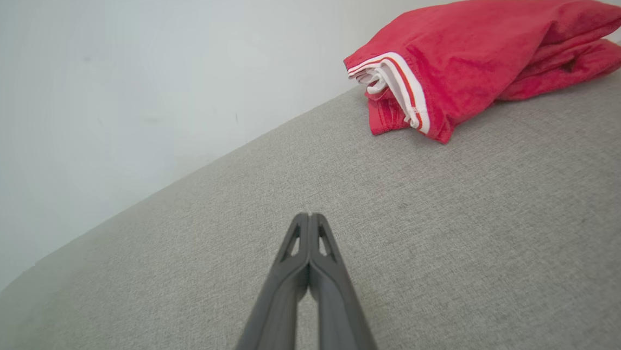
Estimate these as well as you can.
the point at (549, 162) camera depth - 17cm
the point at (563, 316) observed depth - 12cm
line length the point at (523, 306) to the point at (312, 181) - 17cm
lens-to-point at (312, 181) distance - 25cm
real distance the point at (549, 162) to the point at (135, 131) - 70cm
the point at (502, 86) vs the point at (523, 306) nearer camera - The point at (523, 306)
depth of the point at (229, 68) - 56cm
